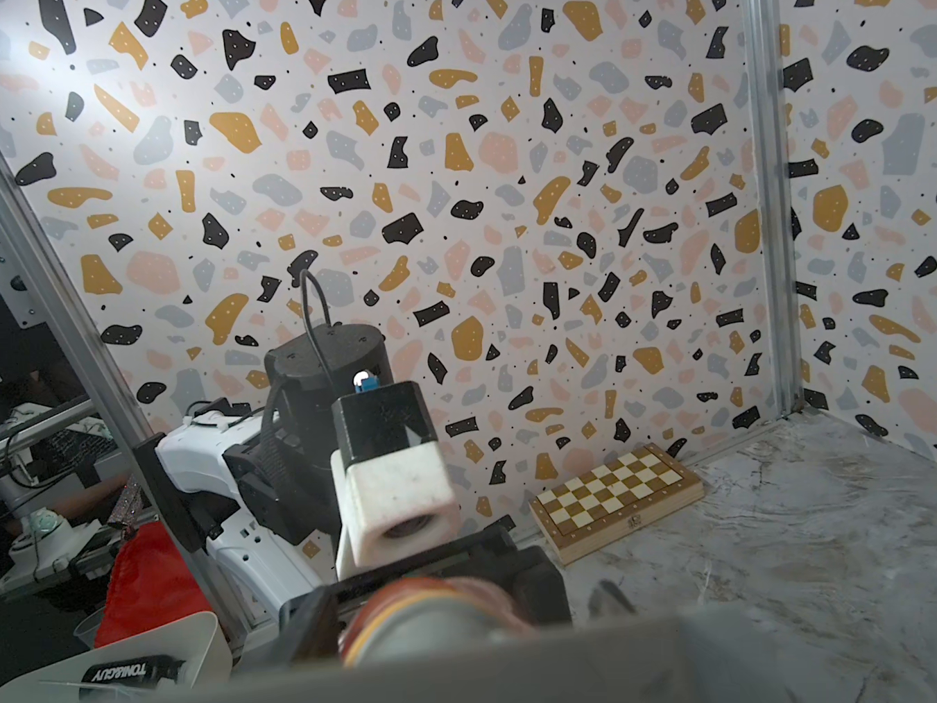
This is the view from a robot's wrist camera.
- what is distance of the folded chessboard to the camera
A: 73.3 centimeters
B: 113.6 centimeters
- A
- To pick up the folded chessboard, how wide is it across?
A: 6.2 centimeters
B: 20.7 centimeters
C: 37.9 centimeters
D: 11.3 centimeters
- D
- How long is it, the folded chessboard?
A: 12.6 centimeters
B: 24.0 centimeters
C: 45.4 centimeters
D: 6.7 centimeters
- B
